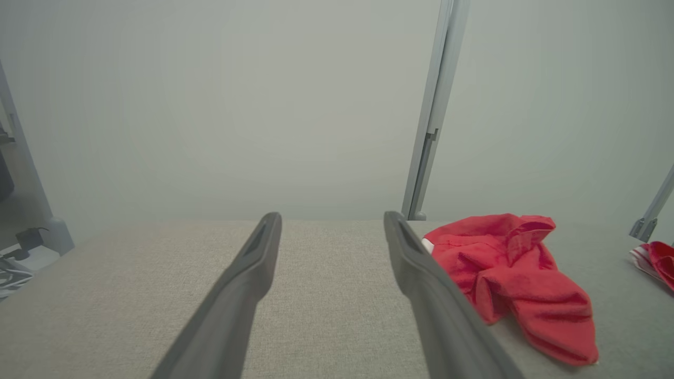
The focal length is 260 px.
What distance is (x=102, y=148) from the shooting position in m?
0.590

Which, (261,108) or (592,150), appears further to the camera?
(592,150)

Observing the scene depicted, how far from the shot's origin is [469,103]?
2.272ft

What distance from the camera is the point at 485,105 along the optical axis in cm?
69.8

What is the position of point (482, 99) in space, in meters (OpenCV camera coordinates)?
(0.396, -0.272, 0.691)

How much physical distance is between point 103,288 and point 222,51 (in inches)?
19.82

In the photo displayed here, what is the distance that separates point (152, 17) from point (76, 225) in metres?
0.561

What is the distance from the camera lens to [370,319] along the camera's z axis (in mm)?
256

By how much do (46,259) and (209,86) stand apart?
0.827 metres

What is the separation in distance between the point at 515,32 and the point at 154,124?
0.906 meters

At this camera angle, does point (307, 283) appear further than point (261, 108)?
No

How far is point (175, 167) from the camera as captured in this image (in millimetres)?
636

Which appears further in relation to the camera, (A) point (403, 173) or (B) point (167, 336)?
(A) point (403, 173)

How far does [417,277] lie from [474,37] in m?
0.764

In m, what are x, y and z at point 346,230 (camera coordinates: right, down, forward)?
(0.018, 0.052, 0.437)

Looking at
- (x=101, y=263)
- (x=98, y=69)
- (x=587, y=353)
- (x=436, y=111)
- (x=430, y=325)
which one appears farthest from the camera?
(x=436, y=111)

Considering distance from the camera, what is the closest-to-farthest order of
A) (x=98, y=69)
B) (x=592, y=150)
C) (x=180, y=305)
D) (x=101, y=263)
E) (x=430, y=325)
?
1. (x=430, y=325)
2. (x=180, y=305)
3. (x=101, y=263)
4. (x=98, y=69)
5. (x=592, y=150)

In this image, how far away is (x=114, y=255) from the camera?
0.340 m

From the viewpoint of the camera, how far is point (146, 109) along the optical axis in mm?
574

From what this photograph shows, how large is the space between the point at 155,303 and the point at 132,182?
515mm

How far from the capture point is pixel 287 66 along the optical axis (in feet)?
1.923

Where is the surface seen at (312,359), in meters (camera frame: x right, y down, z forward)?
(-0.020, 0.135, 0.216)

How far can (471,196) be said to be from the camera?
816 mm
